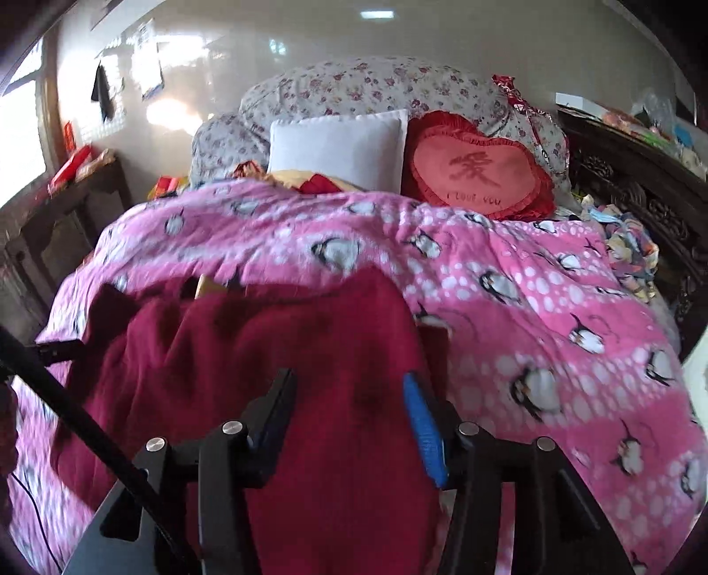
**Question:** the depth at the garment near x=275, y=337?
**Answer:** Its depth is about 17.2 cm.

**Question:** the depth at the blanket near x=509, y=274?
**Answer:** Its depth is about 28.9 cm.

**Question:** the depth at point x=206, y=381?
**Answer:** Its depth is about 16.8 cm.

**Question:** the depth at point x=513, y=121?
**Answer:** Its depth is about 58.4 cm.

**Question:** the depth at point x=276, y=124?
**Answer:** Its depth is about 69.7 cm.

**Question:** the depth at point x=396, y=485?
**Answer:** Its depth is about 11.7 cm.

**Question:** How far does point x=283, y=181 lie from the point of view of this shot?
**Answer:** I'd say 60.9 cm.

**Question:** Estimate how far the blanket near x=509, y=274 lies from point x=206, y=381 in the physical scene.
**Answer:** approx 33.2 cm

